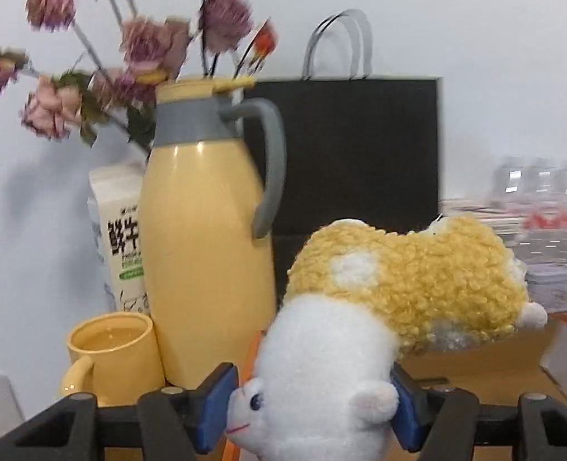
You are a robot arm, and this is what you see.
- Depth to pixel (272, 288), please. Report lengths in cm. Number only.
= 43.5
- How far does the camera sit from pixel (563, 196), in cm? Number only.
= 59.6
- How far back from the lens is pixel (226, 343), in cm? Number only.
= 40.0
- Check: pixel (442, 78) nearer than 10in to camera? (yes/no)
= No
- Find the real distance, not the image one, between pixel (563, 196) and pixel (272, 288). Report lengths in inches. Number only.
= 20.8
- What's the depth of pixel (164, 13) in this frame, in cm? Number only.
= 57.5
